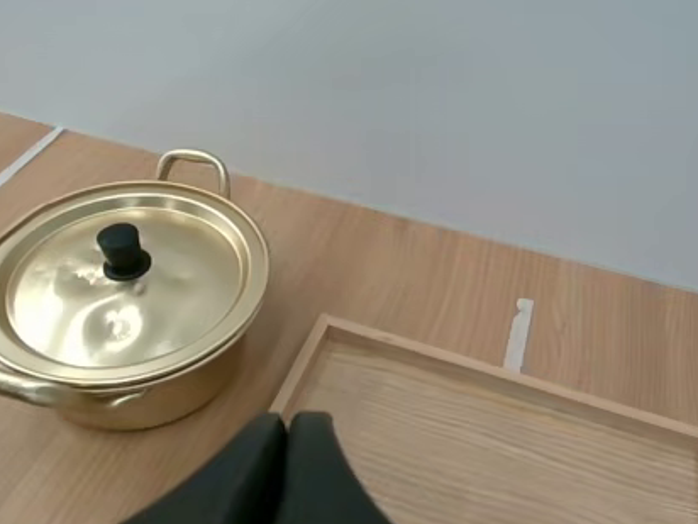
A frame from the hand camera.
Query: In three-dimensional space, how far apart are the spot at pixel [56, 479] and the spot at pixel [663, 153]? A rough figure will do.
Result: 43 cm.
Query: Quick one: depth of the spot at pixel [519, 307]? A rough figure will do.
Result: 48 cm.
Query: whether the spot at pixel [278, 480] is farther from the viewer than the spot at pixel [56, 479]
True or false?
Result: False.
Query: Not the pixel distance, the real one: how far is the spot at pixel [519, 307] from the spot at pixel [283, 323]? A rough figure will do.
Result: 17 cm.
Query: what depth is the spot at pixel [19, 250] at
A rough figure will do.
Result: 40 cm.
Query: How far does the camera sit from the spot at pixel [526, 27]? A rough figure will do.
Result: 41 cm.
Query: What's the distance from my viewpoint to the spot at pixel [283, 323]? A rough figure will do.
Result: 46 cm.
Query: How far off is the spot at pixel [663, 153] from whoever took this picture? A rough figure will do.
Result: 44 cm.
